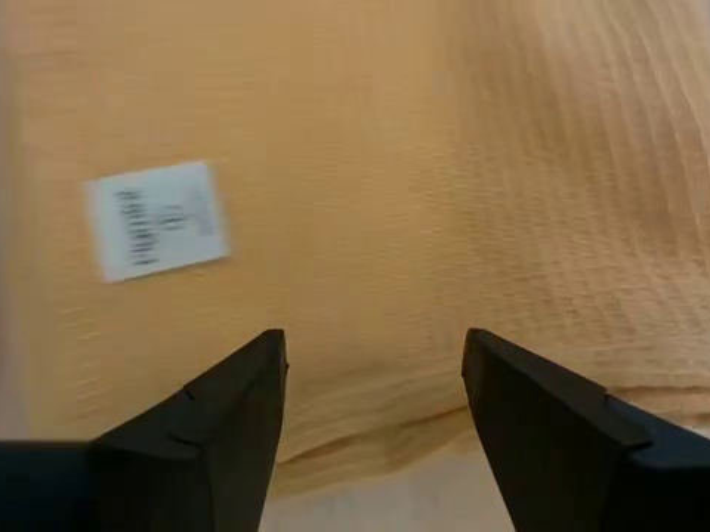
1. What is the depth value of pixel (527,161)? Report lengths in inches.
Roughly 5.9 in from the viewpoint.
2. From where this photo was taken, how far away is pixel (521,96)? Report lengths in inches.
It's roughly 5.9 in from the lens.
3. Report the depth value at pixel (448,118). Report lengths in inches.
It's roughly 5.9 in from the lens.
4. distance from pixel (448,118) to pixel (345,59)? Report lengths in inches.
Somewhere around 1.5 in.
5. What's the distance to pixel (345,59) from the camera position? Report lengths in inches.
6.0 in from the camera.
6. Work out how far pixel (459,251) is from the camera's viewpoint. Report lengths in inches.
Pixel (459,251) sits about 5.7 in away.
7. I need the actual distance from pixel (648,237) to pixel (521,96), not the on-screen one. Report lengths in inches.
roughly 2.2 in
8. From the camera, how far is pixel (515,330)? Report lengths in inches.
5.5 in, roughly.
